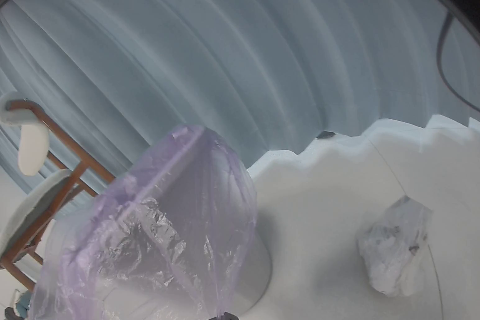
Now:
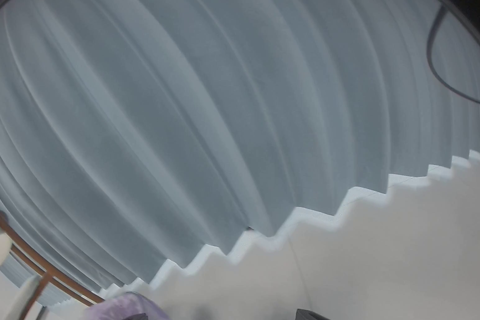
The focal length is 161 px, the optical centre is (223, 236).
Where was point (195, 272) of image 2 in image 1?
[256, 176]
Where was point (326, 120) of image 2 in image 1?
out of view
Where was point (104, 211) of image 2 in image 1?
[156, 101]
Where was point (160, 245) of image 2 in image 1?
[218, 134]
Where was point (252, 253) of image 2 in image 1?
[329, 157]
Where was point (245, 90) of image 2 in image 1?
out of view
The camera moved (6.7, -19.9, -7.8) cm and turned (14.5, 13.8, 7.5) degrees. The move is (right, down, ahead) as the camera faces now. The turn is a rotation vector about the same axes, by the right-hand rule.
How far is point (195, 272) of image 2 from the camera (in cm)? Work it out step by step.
In image 1: (256, 176)
Lens distortion: small
With the camera's turn undone = (256, 176) rotated by (-14.5, -13.8, -7.5) degrees = (211, 219)
Shift in y = 219 − 272 = -53 px
Pixels from centre = 219 − 236 = -17 px
Depth = (focal length × move down − pixels from centre × move ahead) ÷ shift = (161 × (-19.9) − (-17) × (-7.8)) ÷ (-53) = (-3203.9 − 132.6) ÷ (-53) = -3336.5 ÷ (-53) = 63.0 cm
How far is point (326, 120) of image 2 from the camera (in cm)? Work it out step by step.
In image 1: out of view, so can't triangulate
Estimated depth ≈ 26.7 cm
